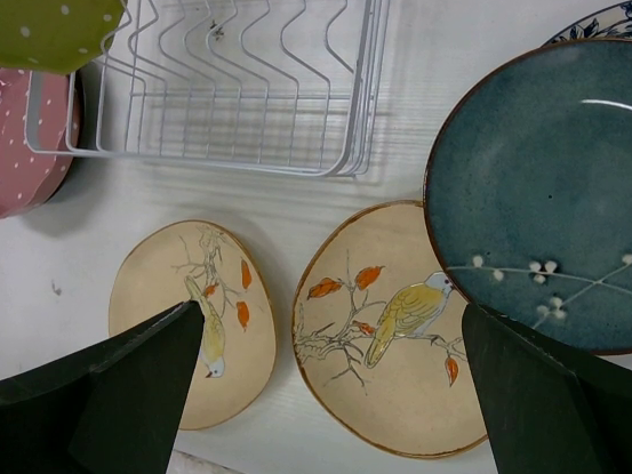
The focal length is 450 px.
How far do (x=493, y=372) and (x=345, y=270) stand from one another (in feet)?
0.888

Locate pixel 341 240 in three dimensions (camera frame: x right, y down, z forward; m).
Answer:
(0.021, 0.003, 0.381)

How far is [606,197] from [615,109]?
0.060m

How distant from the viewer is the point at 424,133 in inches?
14.81

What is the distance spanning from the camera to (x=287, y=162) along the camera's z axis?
42.8cm

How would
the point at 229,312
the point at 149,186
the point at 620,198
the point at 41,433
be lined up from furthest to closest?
the point at 149,186, the point at 229,312, the point at 620,198, the point at 41,433

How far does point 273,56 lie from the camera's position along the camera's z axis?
0.438 metres

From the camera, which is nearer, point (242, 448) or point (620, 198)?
point (620, 198)

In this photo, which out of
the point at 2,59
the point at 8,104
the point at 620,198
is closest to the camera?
the point at 620,198

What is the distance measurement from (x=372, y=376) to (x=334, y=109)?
0.780 ft

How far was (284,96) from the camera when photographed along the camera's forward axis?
16.90 inches

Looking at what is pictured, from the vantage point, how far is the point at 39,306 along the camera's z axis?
560mm

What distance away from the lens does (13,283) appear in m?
0.581

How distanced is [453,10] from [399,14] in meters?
0.046

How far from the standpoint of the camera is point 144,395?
10.7 centimetres

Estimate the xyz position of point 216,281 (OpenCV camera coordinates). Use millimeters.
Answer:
(-97, 44, 445)

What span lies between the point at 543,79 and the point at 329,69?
18.4 cm

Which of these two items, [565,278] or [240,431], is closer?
[565,278]

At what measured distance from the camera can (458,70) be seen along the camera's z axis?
367 mm

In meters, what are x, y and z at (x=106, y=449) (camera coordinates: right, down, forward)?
(-0.042, 0.042, 0.089)

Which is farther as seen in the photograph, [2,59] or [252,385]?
[252,385]

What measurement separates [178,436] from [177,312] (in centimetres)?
39.7

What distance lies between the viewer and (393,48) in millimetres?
390
